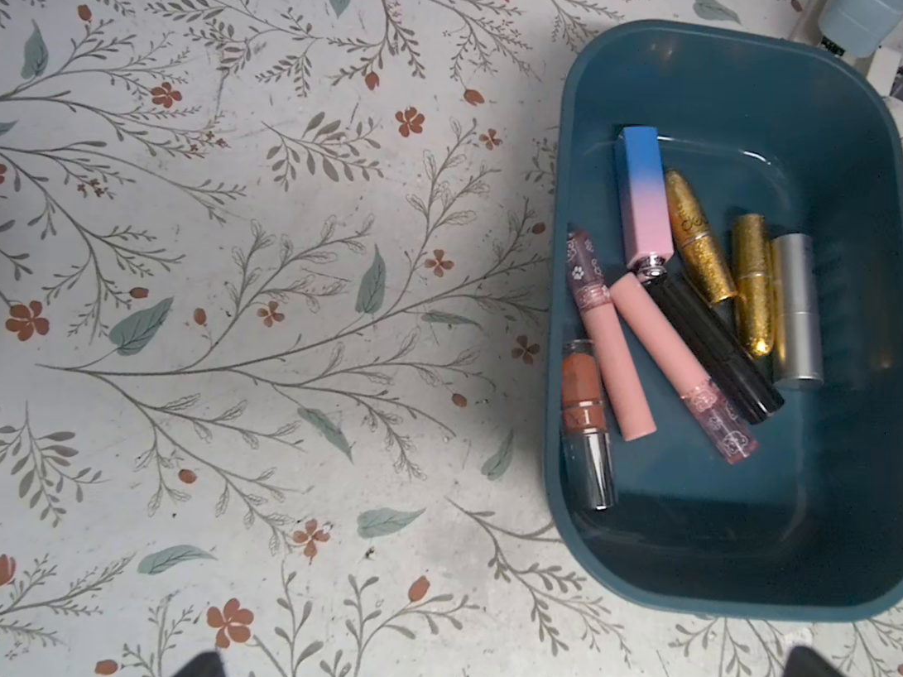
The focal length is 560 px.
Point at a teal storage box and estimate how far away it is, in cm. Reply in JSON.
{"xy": [800, 533], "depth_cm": 27.8}
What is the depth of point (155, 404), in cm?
26.1
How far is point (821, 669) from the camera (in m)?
0.086
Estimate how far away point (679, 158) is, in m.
0.319
